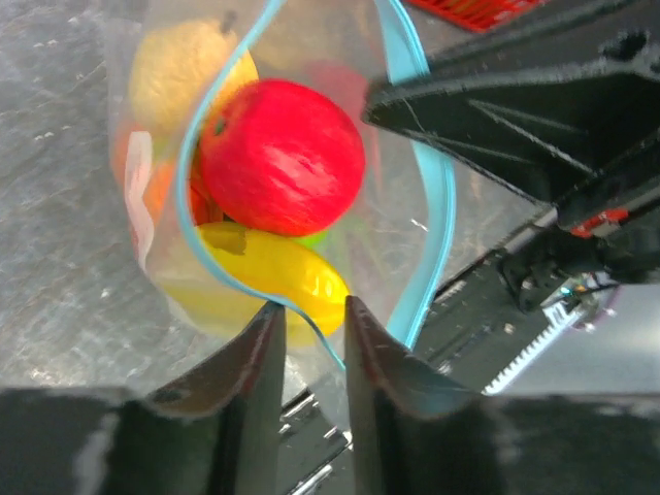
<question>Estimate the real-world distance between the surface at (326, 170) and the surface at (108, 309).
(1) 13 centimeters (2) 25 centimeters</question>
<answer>2</answer>
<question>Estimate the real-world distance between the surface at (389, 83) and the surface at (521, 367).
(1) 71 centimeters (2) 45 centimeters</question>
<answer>2</answer>
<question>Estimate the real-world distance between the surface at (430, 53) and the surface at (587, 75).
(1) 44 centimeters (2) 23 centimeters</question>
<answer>1</answer>
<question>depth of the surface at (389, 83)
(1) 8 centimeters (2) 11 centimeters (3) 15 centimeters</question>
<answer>3</answer>
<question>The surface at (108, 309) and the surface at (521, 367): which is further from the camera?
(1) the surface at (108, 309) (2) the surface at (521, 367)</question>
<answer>2</answer>
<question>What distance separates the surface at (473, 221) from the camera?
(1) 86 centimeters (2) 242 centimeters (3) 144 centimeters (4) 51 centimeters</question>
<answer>4</answer>
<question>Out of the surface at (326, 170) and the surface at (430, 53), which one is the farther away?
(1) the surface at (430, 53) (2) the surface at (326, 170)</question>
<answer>1</answer>
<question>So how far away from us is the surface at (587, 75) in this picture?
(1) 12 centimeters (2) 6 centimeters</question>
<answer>1</answer>
